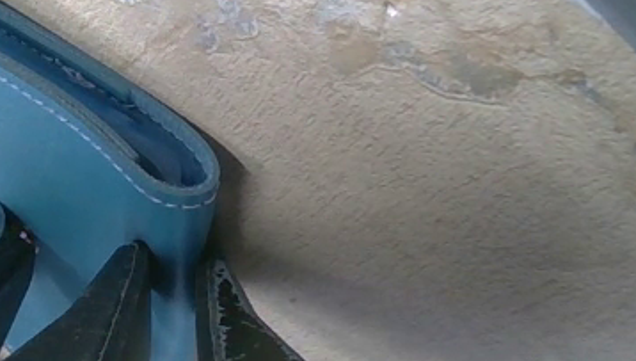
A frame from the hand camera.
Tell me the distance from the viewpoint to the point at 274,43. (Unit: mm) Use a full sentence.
The camera depth at the point at 274,43 is 112 mm.

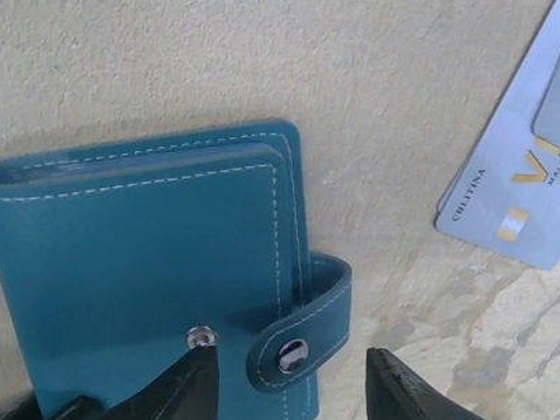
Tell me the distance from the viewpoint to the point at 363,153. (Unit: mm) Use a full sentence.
The camera depth at the point at 363,153 is 172 mm.

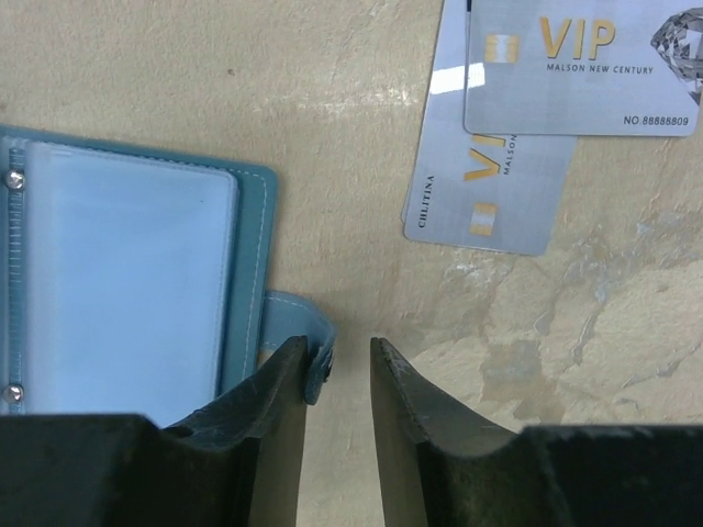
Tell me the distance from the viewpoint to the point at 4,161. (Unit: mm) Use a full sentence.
The camera depth at the point at 4,161 is 141 mm.

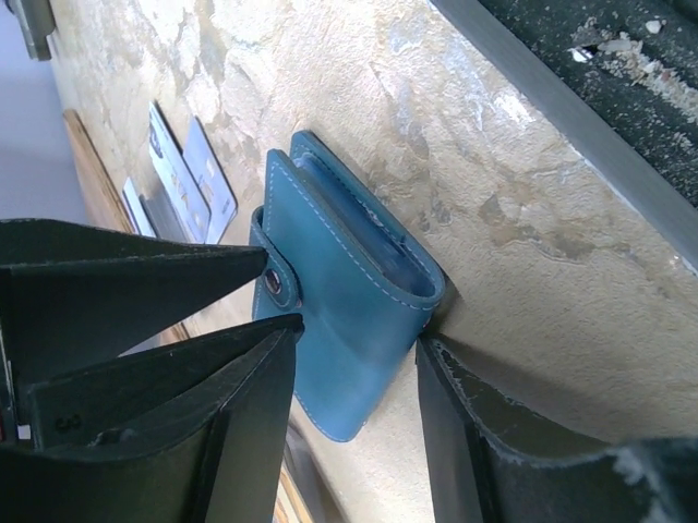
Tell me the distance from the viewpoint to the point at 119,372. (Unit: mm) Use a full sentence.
The camera depth at the point at 119,372 is 124 mm.

